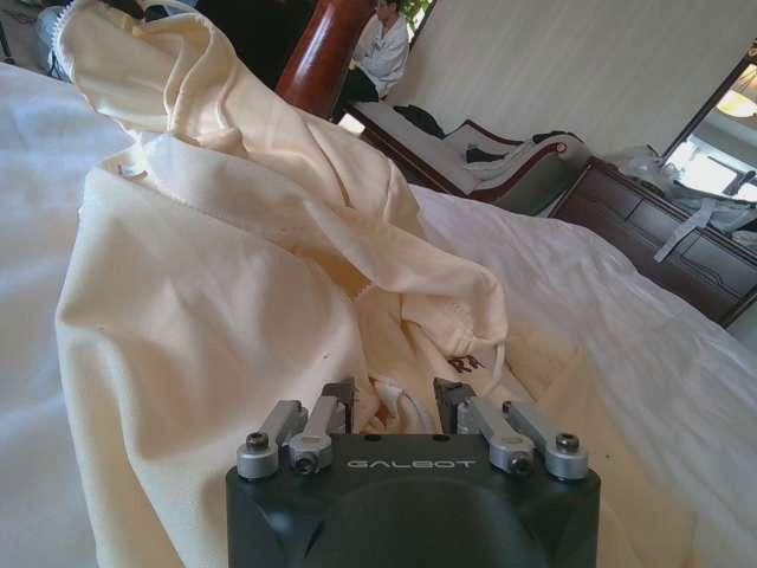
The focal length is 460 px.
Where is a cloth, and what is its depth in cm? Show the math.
Position in the image: (382, 59)
Edge pixels: (381, 25), (381, 97)
Size in pixels = 97 − 25 = 72 px
True size ≈ 52.6 cm
Depth = focal length × true size / size in pixels = 460 × 52.6 / 72 = 336.1 cm
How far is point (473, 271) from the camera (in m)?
0.297
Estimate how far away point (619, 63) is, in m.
3.153
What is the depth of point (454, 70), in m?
3.934
